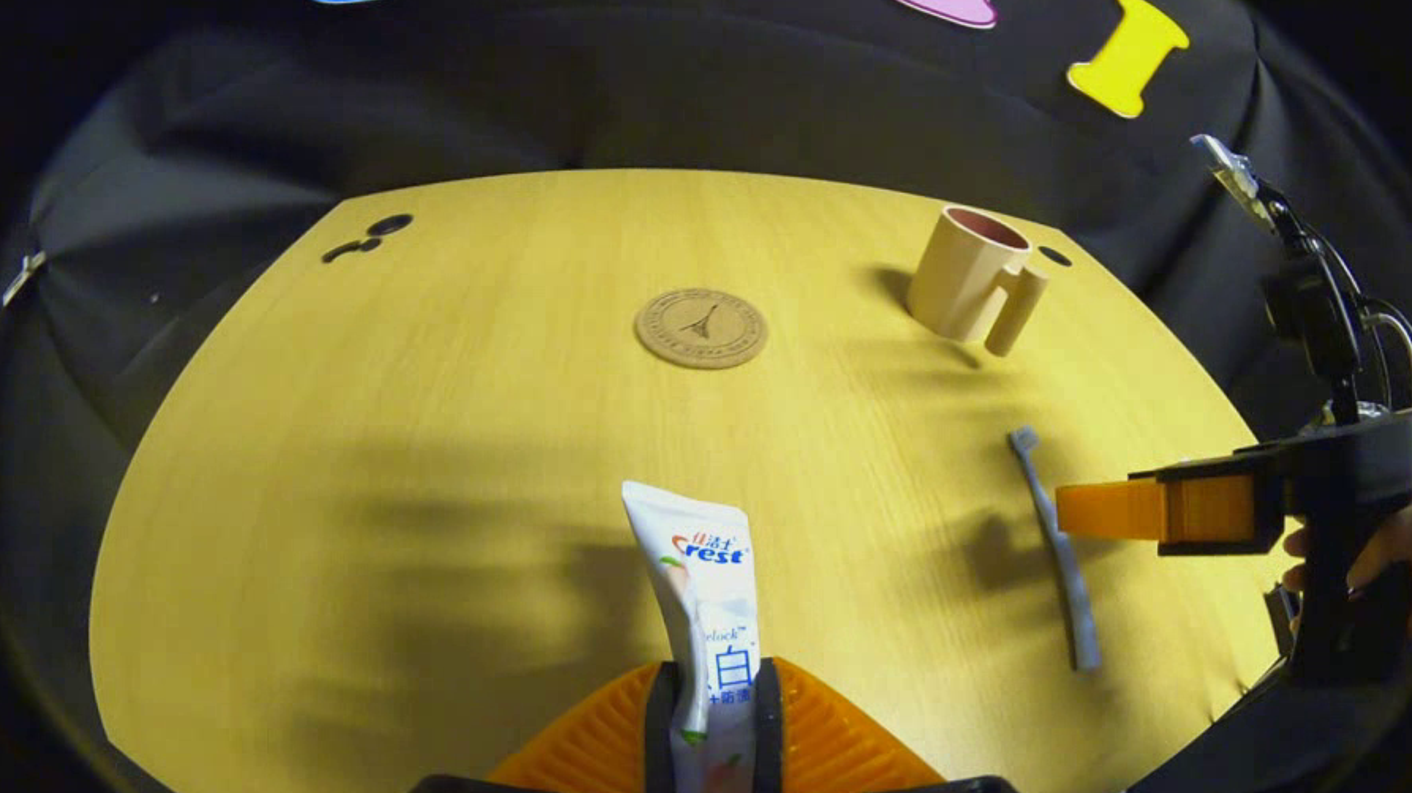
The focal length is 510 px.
What's the actual width across the round coaster?
(A) 50 mm
(B) 164 mm
(C) 296 mm
(D) 91 mm
(D) 91 mm
If you measured straight from the round coaster near x=701, y=327 to the toothpaste near x=709, y=612 with a ruler, what would you get?
(A) 943 mm
(B) 255 mm
(C) 1815 mm
(D) 490 mm
(B) 255 mm
How far is the round coaster from me, looking through this camera?
(A) 193 mm
(B) 588 mm
(C) 336 mm
(C) 336 mm
